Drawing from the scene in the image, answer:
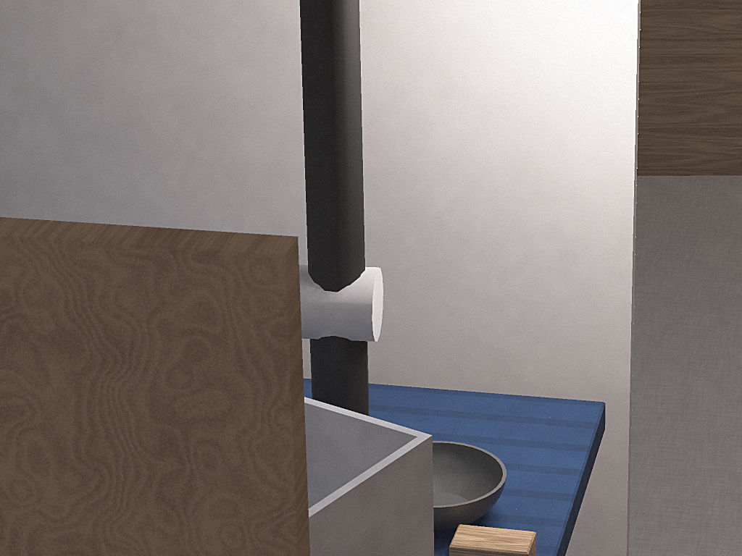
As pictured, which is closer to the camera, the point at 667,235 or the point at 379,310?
the point at 379,310

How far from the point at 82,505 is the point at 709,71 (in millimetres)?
3386

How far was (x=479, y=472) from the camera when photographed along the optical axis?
78.20 inches

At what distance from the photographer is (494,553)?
186.4cm

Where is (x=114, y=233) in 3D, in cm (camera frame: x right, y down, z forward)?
(-10.6, -1.9, 99.7)

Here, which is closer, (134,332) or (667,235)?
(134,332)

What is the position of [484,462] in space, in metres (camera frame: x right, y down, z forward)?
(0.094, 0.153, 1.984)

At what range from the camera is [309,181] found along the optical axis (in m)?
1.929

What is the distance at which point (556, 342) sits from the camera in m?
2.247

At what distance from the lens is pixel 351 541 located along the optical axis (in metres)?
1.556

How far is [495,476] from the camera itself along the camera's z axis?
1.967 metres

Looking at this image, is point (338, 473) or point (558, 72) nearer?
point (338, 473)

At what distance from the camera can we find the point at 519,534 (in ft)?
6.180

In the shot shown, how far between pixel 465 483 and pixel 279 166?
0.408m

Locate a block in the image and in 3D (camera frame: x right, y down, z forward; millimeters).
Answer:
(492, 541), at (95, 206, 1874)

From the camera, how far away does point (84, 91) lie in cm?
225.7

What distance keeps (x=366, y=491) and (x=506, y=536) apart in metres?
0.347

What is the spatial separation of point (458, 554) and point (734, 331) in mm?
1951
